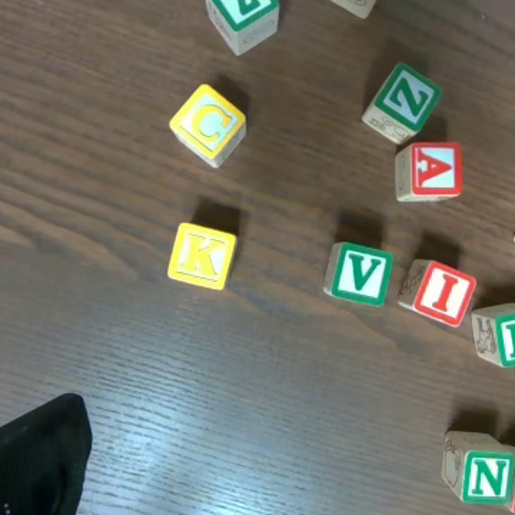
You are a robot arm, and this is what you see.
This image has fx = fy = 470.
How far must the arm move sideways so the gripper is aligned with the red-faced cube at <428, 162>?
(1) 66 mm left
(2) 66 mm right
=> 2
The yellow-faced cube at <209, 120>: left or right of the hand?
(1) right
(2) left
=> 2
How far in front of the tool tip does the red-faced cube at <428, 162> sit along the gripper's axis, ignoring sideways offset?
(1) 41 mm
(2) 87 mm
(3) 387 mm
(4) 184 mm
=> 4
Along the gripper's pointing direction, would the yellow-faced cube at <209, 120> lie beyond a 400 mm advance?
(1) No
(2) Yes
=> 1
